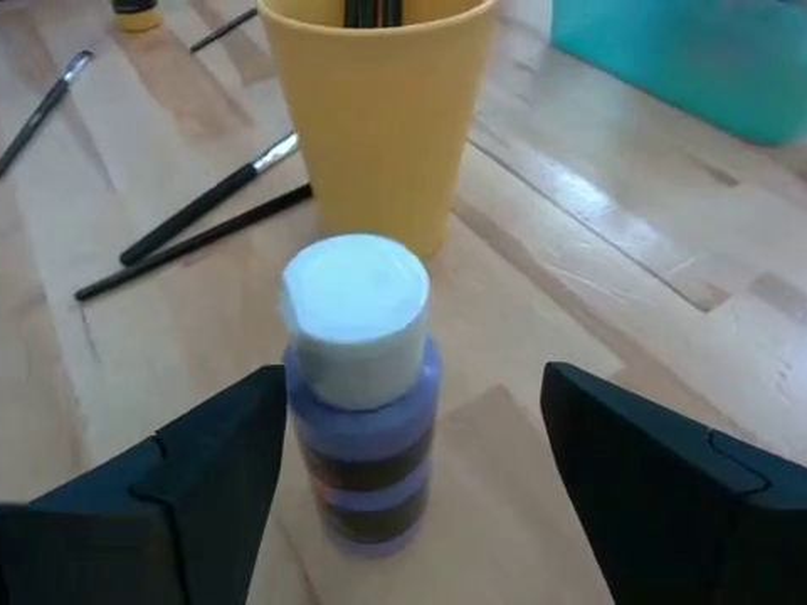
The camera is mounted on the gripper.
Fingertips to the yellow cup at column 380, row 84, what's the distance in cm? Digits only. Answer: 10
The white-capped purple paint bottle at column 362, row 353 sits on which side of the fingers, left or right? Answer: left
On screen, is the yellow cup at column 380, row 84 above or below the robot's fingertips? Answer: above
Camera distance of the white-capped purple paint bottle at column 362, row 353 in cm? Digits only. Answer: 9
